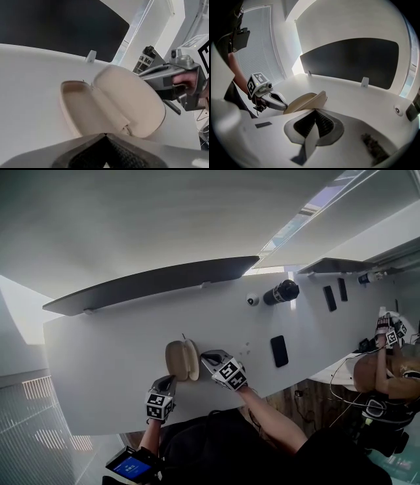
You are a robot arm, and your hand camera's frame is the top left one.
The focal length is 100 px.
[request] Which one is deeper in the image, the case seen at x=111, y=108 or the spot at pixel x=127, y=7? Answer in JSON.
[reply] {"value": "spot at pixel x=127, y=7"}
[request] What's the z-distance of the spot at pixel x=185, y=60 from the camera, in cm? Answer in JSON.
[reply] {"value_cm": 15.5}
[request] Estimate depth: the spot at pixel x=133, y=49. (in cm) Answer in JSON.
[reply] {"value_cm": 105.5}
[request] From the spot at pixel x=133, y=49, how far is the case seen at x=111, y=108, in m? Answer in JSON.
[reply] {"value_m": 1.018}
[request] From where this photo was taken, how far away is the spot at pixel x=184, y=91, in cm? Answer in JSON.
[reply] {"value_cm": 17.7}
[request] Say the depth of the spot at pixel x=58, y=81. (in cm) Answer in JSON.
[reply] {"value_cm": 23.1}
